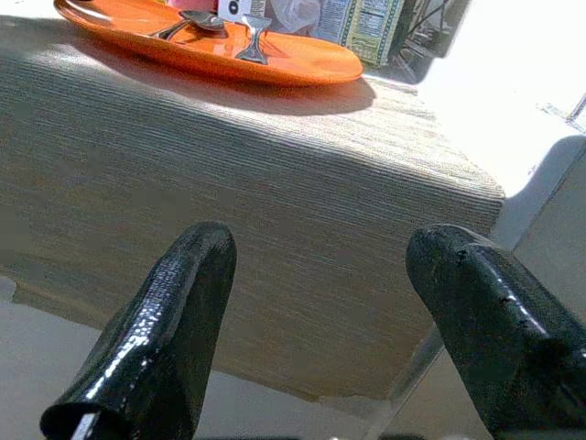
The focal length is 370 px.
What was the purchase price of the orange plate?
The price of the plate cannot be determined from the photo.
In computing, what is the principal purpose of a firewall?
Filtering network traffic to block unauthorised access.
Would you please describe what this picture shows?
Two black gripper fingers extend toward a table draped with a ribbed cloth, on which an orange plate holding metal utensils rests near some printed packaging.
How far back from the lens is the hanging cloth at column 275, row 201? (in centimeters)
17.6
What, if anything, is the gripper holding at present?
Nothing; the gripper is empty.
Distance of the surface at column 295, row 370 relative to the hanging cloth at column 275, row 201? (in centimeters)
13.4
